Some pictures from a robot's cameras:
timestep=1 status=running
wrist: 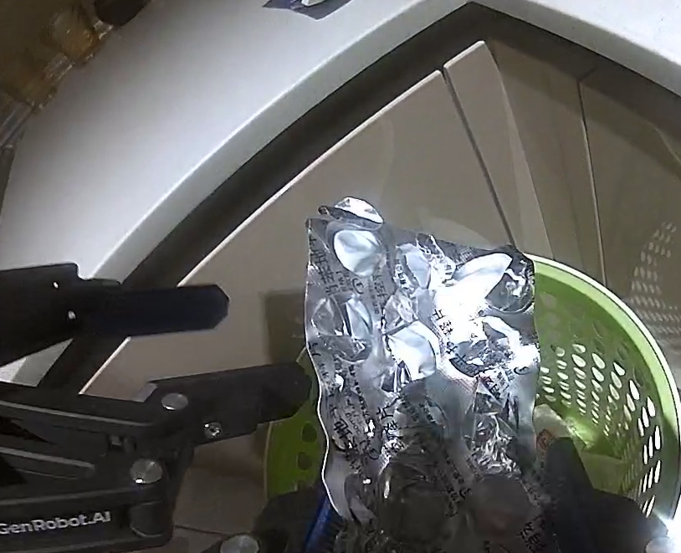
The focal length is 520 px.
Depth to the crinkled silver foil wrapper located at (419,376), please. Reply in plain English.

The depth is 11.5 cm.

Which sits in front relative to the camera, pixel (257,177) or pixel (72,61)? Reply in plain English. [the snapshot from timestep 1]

Going with pixel (257,177).

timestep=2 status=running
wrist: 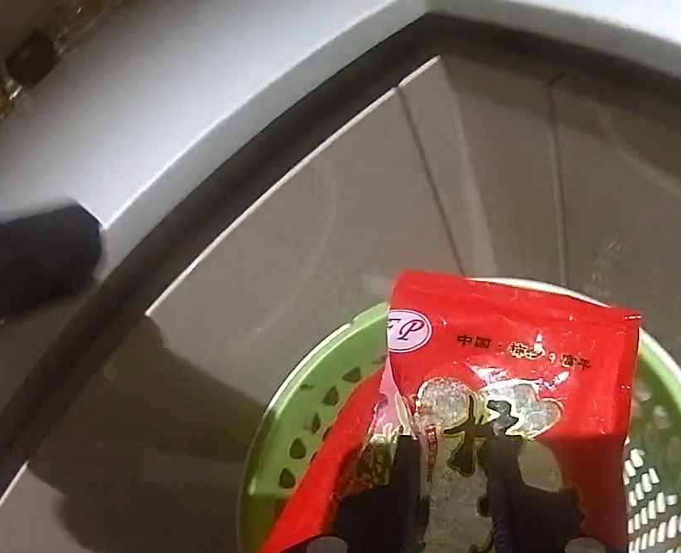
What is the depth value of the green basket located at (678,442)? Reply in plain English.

Roughly 22.2 cm.

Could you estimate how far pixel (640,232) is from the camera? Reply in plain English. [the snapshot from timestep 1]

Looks like 30.0 cm.

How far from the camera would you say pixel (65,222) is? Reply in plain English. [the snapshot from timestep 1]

I'd estimate 34.0 cm.

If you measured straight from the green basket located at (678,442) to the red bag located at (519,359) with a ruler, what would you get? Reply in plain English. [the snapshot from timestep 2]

Around 17.3 cm.

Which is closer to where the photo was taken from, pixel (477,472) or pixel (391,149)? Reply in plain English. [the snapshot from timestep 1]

Looks like pixel (477,472).

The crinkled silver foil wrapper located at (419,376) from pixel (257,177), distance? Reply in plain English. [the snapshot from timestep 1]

It's about 21.2 cm.

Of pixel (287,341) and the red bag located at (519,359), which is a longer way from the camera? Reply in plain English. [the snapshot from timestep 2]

I think pixel (287,341).

